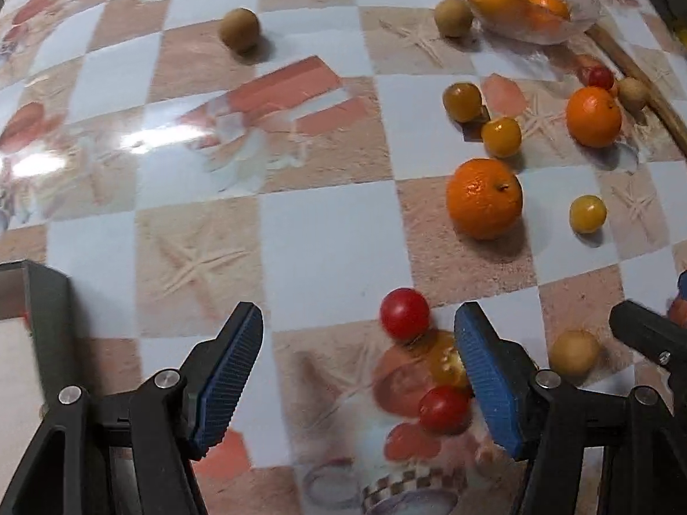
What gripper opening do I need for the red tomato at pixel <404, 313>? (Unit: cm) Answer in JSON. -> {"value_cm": 2.0}
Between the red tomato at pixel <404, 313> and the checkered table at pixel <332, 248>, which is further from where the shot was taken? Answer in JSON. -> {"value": "checkered table"}
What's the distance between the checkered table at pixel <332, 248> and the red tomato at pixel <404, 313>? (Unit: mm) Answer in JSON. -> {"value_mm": 45}
